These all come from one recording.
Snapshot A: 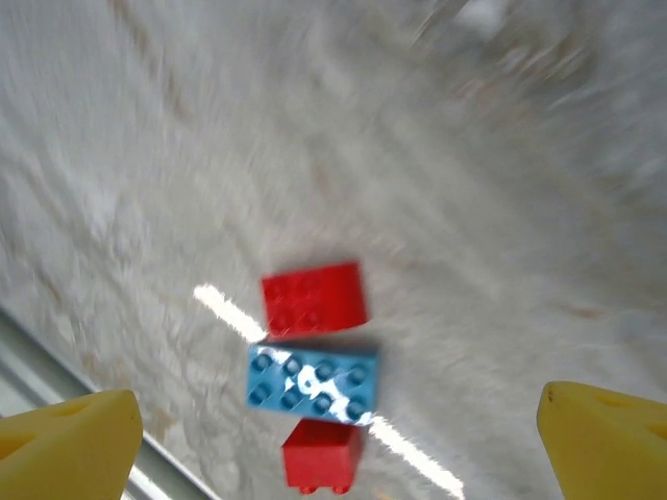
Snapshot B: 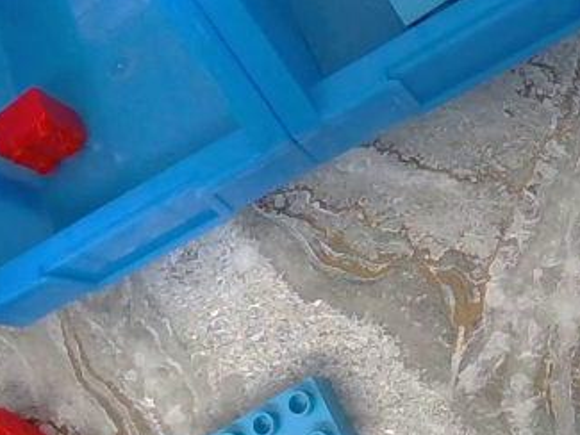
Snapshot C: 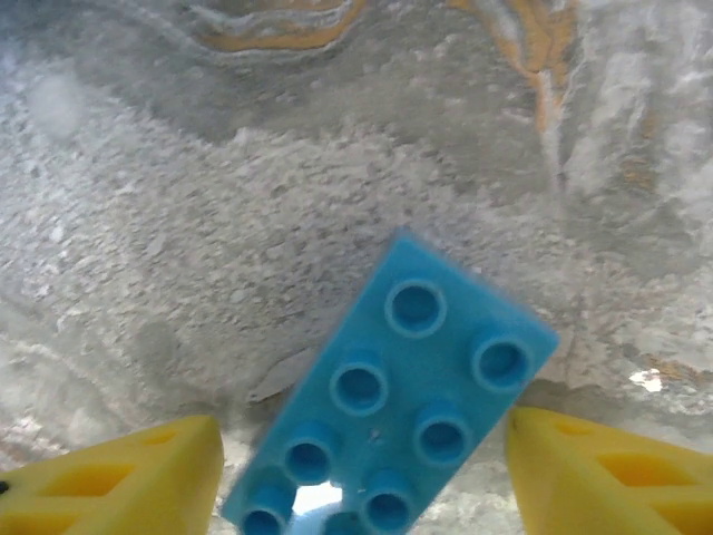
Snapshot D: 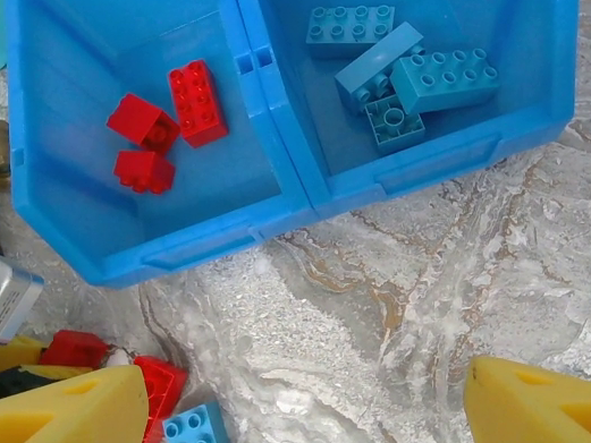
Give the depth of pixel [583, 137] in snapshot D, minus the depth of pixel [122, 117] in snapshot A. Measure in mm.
46 mm
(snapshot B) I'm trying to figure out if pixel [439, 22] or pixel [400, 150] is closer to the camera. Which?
pixel [439, 22]
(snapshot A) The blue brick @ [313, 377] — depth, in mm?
195 mm
